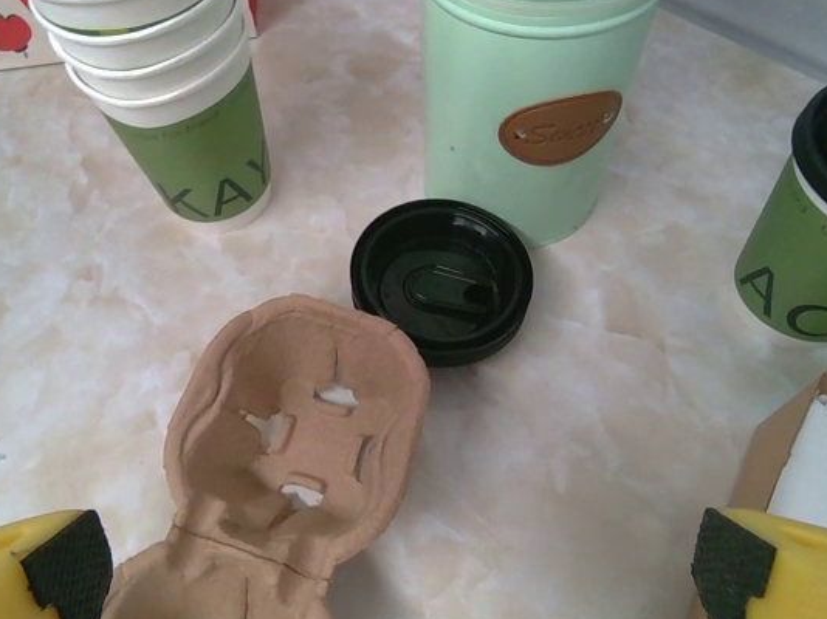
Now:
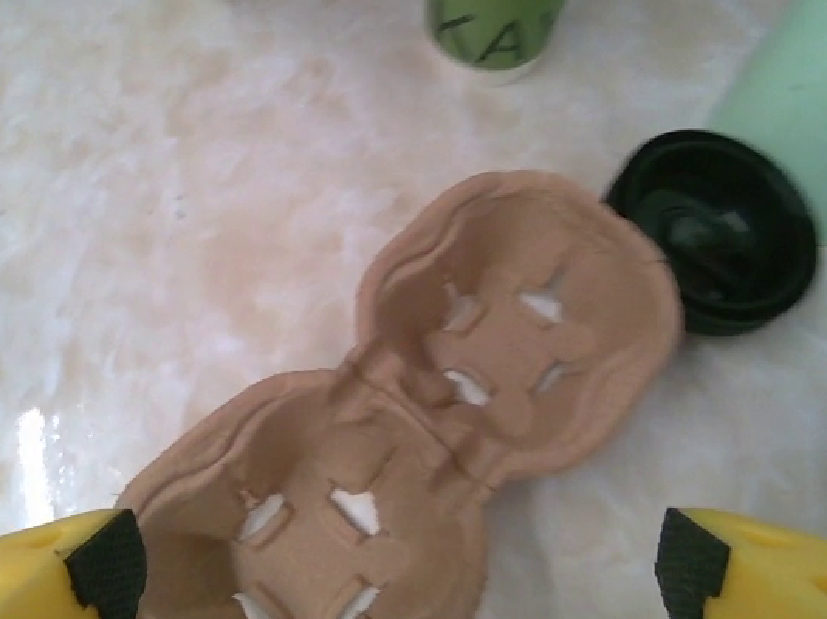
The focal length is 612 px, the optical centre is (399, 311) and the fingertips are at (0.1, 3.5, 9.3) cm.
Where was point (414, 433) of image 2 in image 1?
[248, 563]
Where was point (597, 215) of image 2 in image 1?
[334, 314]
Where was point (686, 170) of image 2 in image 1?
[407, 239]
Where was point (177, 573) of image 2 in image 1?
out of view
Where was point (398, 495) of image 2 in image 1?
[267, 618]
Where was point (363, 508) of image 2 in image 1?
out of view
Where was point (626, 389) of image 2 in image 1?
[403, 446]
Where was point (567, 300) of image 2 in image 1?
[354, 385]
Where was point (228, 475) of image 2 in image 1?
out of view
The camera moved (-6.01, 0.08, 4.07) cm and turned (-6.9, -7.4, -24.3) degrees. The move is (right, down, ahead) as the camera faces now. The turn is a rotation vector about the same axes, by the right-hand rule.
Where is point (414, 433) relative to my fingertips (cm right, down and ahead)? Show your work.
Same point in image 1: (248, 563)
Lens distortion: small
Without the rotation = (248, 563) rotated by (6.9, 7.4, 24.3) degrees = (262, 414)
Shift in x = 262 - 414 = -152 px
Pixels from centre = 262 - 399 = -137 px
Depth = (focal length · move right - pixels from centre · move ahead) / shift = (612 · (-6.01) - (-137) · 4.07) / (-152) = (-3678.12 - (-557.59)) / (-152) = -3120.53 / (-152) = 20.5 cm
Right of the camera = (x - centre x) · depth / focal length = (414 - 399) · 20.5 / 612 = 0.5 cm
Down from the camera = (y - centre y) · depth / focal length = (433 - 311) · 20.5 / 612 = 4.1 cm
From the fingertips = (right, down, depth) - fingertips = (0.5, 4.1, 20.5) - (0.1, 3.5, 9.3) = (0.4, 0.6, 11.2) cm
Would the fingertips close on that exact spot? no
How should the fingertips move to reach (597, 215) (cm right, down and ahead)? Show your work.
Same point in image 1: (334, 314)
Lens distortion: small
Without the rotation = (334, 314) rotated by (6.9, 7.4, 24.3) degrees = (431, 232)
Shift in x = 431 - 597 = -166 px
Pixels from centre = 431 - 399 = 32 px
Depth = (focal length · move right - pixels from centre · move ahead) / shift = (612 · (-6.01) - 32 · 4.07) / (-166) = (-3678.12 - 130.24) / (-166) = -3808.36 / (-166) = 22.9 cm
Right of the camera = (x - centre x) · depth / focal length = (597 - 399) · 22.9 / 612 = 7.4 cm
Down from the camera = (y - centre y) · depth / focal length = (215 - 311) · 22.9 / 612 = -3.6 cm
From the fingertips = (right, down, depth) - fingertips = (7.4, -3.6, 22.9) - (0.1, 3.5, 9.3) = (7.3, -7.1, 13.6) cm
Would the fingertips close on that exact spot? no
